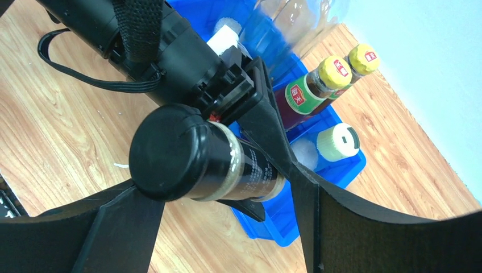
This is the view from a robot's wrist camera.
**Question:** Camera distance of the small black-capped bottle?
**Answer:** 9 cm.

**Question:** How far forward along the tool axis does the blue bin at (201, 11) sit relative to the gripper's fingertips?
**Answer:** 31 cm.

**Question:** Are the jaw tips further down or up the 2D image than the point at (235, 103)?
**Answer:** Down.

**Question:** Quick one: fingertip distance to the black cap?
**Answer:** 6 cm.

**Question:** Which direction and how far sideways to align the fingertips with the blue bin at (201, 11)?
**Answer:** 5 cm to the left.

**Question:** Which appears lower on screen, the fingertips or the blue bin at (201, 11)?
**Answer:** The fingertips.

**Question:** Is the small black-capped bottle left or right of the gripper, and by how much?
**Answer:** 1 cm to the left.

